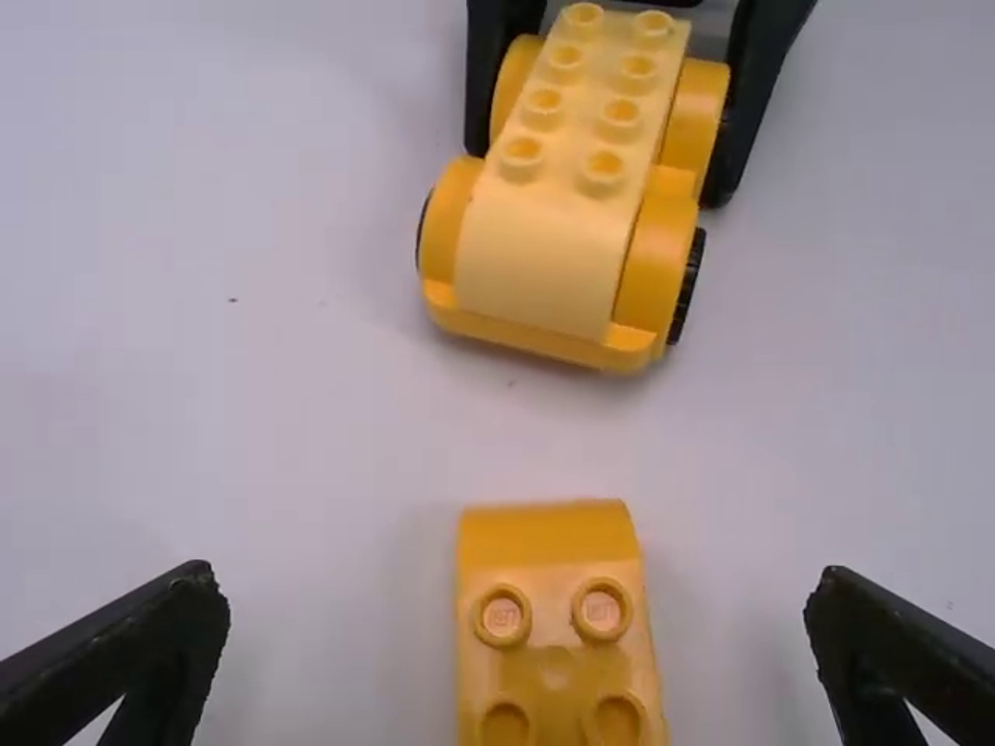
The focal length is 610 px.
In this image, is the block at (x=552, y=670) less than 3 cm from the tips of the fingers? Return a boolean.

True

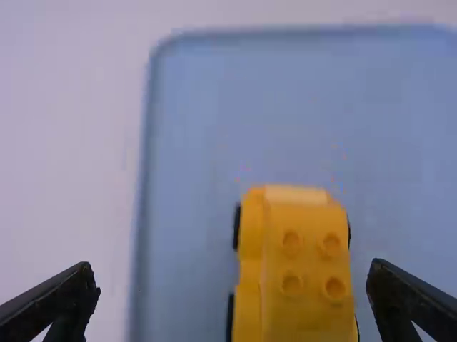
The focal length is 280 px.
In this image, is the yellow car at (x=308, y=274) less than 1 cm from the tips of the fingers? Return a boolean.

False

